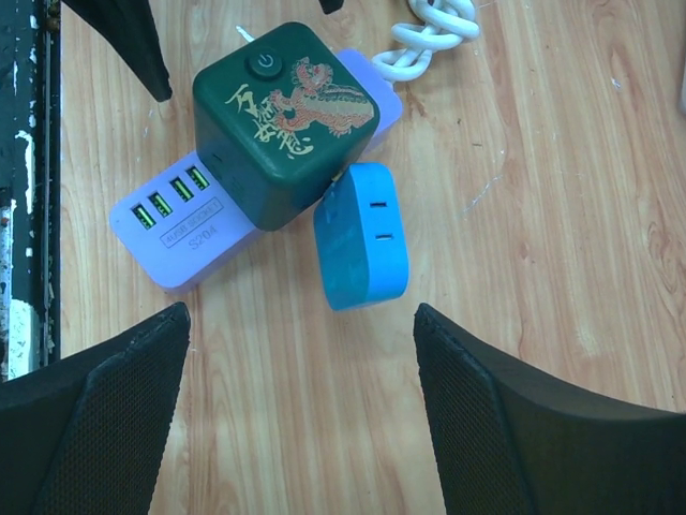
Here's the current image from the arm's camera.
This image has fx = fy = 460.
Q1. Suppose the image is rotated 180 degrees. Which of the dark green cube plug or the purple power strip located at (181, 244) would end up nearer the bottom edge?
A1. the dark green cube plug

Q2. Suppose the image is mirrored across its horizontal midline. Is the purple power strip then left or right of centre?
A2. left

Q3. If the camera image is displayed rotated a half-turn, which side, left or right, would the dark green cube plug be on relative to the purple power strip?
A3. left

